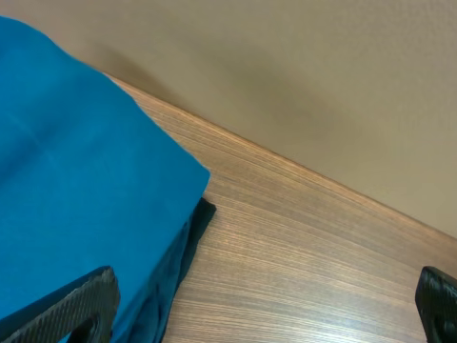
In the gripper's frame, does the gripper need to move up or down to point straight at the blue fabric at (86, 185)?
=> down
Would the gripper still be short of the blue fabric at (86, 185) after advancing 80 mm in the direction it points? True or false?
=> true
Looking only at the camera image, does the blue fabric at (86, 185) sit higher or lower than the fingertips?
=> higher
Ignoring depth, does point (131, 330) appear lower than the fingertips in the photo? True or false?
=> true
